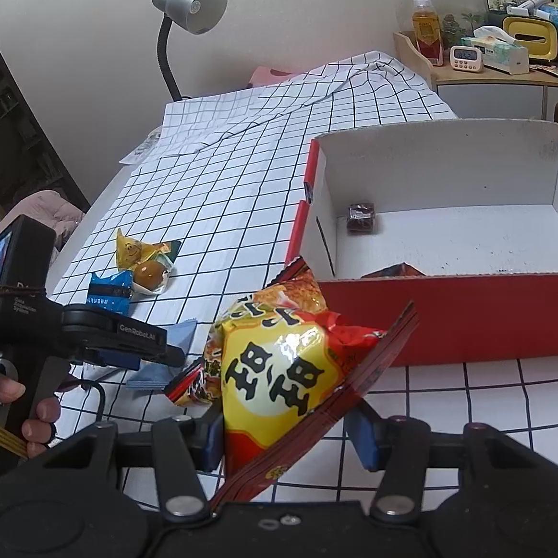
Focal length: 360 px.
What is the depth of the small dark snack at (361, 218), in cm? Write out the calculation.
Actual span ≈ 3.4 cm
Edge pixels: (361, 203), (361, 234)
Span in pixels = 234 - 203 = 31 px
Depth = focal length * actual span / span in pixels = 360 * 3.4 / 31 = 39.5 cm
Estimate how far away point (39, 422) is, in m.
0.189
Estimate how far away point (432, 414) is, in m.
0.242
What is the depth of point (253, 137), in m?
0.652
